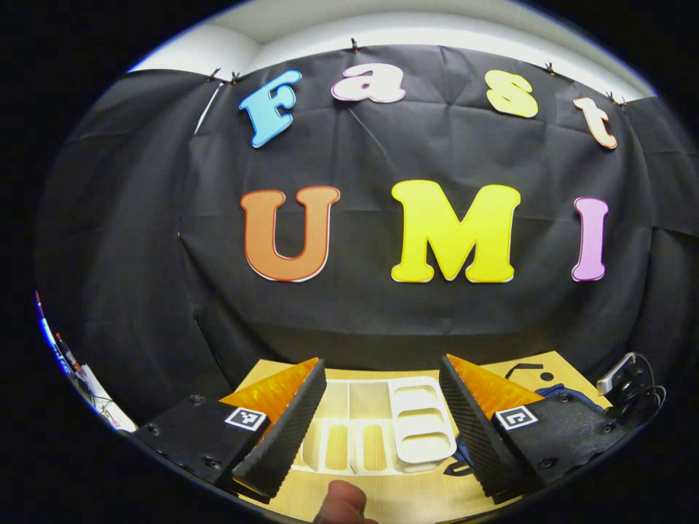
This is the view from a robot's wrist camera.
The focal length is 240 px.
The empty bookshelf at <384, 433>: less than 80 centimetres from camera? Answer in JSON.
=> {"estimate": true}
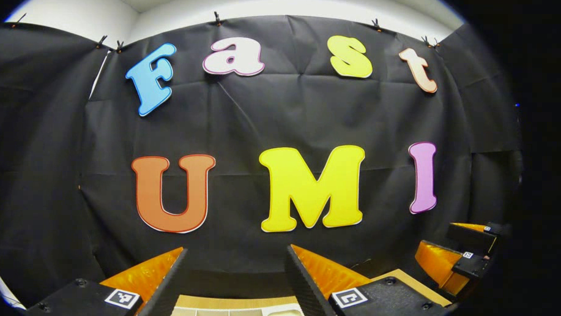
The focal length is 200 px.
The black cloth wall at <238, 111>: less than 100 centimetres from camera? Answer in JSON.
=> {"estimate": true}
